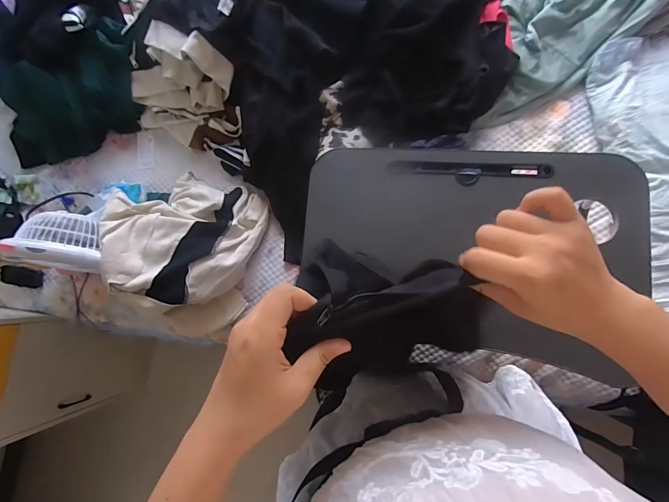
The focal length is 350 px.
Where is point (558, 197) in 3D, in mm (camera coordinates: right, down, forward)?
(166, -40, 257)

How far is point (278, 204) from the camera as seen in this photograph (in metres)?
0.904

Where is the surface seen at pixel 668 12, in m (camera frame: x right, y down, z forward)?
(0.827, -0.590, 0.859)

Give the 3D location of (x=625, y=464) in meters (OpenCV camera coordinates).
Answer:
(0.635, 0.465, 0.757)

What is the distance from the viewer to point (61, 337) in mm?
1088

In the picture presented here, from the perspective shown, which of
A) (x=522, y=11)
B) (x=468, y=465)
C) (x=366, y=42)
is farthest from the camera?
(x=522, y=11)

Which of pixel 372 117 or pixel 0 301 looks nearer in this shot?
pixel 372 117

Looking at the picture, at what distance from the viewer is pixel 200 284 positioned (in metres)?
0.832

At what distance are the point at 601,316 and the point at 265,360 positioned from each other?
0.253m

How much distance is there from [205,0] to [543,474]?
1.051 metres

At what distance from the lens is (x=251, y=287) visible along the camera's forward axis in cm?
94.3

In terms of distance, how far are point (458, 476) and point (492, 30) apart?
975 mm

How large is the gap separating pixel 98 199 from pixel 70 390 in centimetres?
67.2

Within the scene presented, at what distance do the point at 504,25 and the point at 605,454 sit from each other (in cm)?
102.5

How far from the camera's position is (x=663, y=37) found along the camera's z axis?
0.884 meters

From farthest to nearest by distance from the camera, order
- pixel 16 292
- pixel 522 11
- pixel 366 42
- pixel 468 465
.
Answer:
pixel 16 292
pixel 522 11
pixel 366 42
pixel 468 465

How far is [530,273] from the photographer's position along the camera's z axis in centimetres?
24.4

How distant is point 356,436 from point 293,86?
29.26 inches

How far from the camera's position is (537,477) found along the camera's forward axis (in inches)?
8.38

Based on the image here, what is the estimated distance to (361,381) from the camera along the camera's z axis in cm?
48.8

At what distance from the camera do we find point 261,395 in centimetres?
25.1

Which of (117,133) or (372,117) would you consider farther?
(117,133)

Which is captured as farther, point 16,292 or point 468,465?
point 16,292
